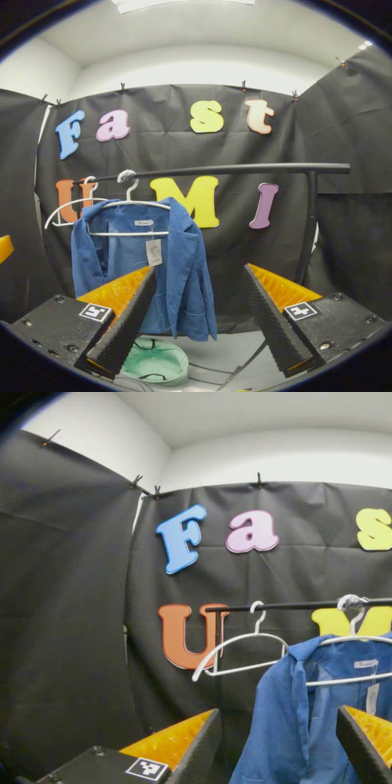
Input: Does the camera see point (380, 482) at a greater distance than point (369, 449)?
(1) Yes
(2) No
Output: 2
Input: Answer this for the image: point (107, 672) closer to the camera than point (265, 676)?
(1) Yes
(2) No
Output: 2
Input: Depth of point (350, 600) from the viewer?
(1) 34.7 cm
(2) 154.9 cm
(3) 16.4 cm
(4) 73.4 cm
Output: 1
